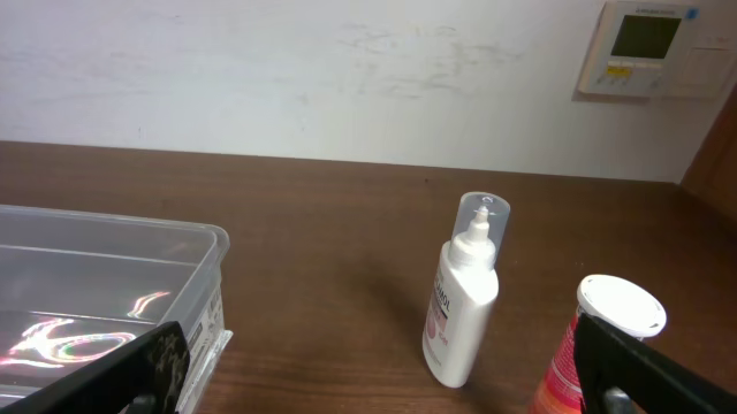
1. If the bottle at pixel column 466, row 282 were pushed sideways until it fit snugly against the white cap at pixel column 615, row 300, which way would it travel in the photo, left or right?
right
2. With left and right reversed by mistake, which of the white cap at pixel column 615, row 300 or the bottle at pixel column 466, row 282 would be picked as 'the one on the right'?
the bottle
